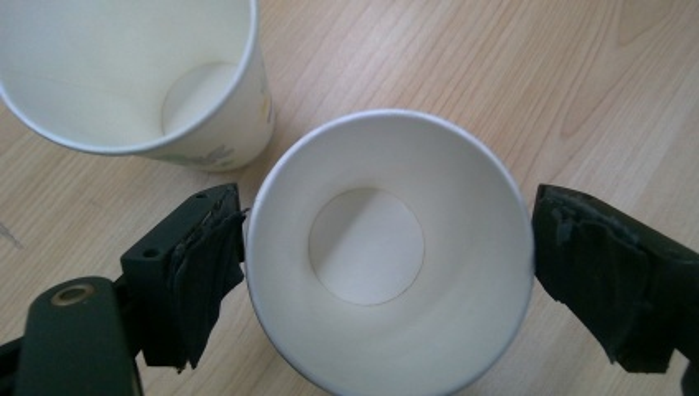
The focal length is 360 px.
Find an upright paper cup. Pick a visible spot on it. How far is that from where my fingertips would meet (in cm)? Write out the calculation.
Where the fingertips would meet: at (381, 204), depth ≈ 11.2 cm
Upright paper cup: at (388, 254), depth ≈ 15.0 cm
Ahead = object depth - fingertip depth = 15.0 - 11.2 = 3.8 cm
Right of the fingertips ≈ 0.6 cm
Down from the fingertips ≈ 2.2 cm
Total distance = √(ahead² + right² + down²) = √(3.8² + 0.6² + 2.2²) = 4.4 cm
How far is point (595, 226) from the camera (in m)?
0.074
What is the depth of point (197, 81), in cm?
17.5
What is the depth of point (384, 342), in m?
0.102
